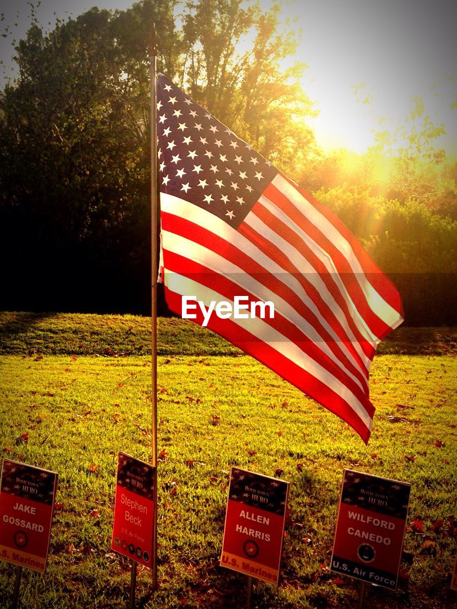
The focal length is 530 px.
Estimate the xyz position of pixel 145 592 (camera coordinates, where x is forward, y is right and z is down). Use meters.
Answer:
(3.43, -0.54, 1.87)

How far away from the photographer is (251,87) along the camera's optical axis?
26649mm

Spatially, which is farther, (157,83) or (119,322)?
(119,322)

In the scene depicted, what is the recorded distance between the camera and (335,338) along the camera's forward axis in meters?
3.30

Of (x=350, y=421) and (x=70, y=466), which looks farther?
(x=70, y=466)

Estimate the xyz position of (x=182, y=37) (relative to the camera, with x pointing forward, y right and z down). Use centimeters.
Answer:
(2529, -218, -1268)

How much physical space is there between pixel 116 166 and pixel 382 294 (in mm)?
14807

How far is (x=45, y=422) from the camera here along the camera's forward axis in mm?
6503

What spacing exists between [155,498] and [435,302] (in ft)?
45.3

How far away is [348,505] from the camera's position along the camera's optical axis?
281cm

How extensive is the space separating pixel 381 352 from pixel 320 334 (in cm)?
933

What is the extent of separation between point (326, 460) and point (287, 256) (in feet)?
10.3

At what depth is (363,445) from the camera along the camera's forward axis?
6.22 m

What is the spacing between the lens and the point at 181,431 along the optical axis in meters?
6.36

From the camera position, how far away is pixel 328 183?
34472 mm

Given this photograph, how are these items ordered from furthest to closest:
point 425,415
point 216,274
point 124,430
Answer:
point 425,415 → point 124,430 → point 216,274

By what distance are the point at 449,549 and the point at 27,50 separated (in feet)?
75.6

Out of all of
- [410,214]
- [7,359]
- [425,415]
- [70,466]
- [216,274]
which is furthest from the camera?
[410,214]

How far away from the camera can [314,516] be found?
4486mm

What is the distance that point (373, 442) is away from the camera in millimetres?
6357

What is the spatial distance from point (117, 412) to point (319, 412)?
2.79m

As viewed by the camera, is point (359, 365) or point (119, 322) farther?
point (119, 322)

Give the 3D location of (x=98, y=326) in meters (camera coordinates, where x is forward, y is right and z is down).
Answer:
(12.13, -2.97, 0.51)
